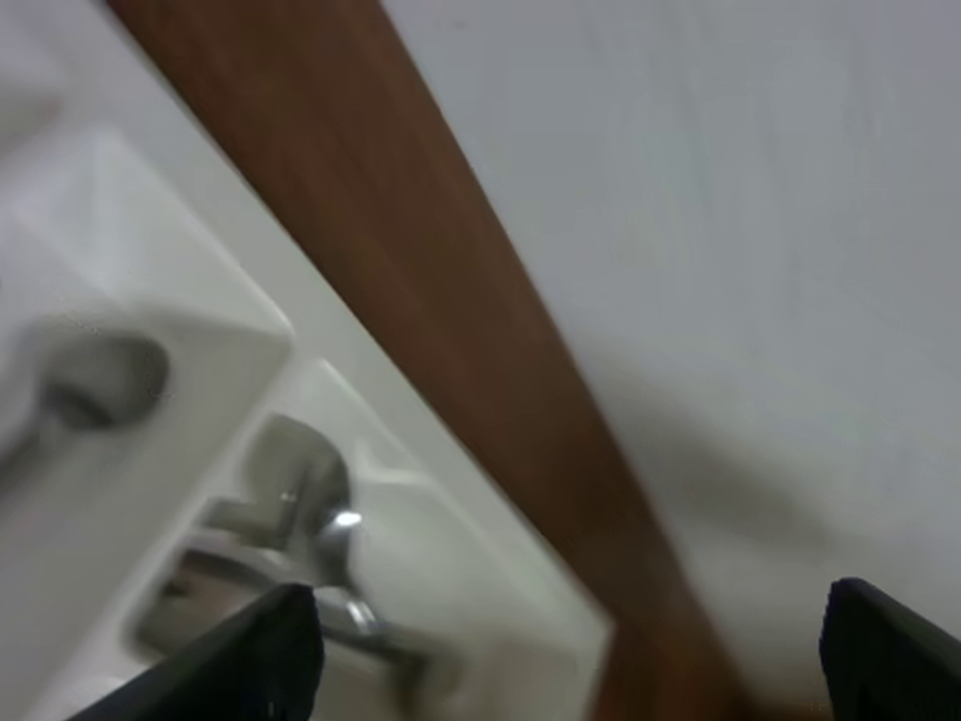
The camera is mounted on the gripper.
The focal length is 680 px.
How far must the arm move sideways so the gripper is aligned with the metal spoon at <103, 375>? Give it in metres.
left 0.137
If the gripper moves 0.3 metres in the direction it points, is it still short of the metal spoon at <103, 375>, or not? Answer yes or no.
no
